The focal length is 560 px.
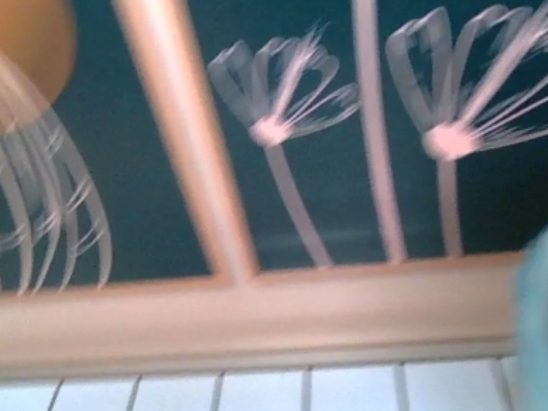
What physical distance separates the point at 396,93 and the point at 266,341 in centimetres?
32.8

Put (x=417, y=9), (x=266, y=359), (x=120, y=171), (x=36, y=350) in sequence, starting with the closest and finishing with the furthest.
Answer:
(x=417, y=9), (x=120, y=171), (x=266, y=359), (x=36, y=350)

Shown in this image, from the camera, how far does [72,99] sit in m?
0.466

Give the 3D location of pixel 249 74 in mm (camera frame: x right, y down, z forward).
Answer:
(-19, -101, 442)

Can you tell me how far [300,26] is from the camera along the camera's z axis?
41.6 centimetres

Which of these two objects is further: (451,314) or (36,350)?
(36,350)

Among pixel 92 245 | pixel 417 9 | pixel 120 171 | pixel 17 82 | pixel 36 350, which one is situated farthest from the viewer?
pixel 36 350

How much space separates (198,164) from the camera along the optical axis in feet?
1.634

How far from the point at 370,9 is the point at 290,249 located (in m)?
0.239

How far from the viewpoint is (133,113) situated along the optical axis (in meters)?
0.470

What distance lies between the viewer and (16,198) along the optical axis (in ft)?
1.759

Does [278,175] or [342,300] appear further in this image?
[342,300]

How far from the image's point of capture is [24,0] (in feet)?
1.374

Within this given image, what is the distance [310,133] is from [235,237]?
13.8 cm

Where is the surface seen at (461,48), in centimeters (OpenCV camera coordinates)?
(13.7, -11.4, 41.8)

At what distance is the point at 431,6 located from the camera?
15.80 inches

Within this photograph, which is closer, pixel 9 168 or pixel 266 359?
pixel 9 168

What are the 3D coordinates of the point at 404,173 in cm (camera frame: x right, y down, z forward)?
(11.4, -2.8, 48.9)

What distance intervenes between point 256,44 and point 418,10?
119 mm

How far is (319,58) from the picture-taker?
430 millimetres

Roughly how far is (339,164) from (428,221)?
105 millimetres

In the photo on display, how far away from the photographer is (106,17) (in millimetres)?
423

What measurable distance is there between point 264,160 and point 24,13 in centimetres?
21.4
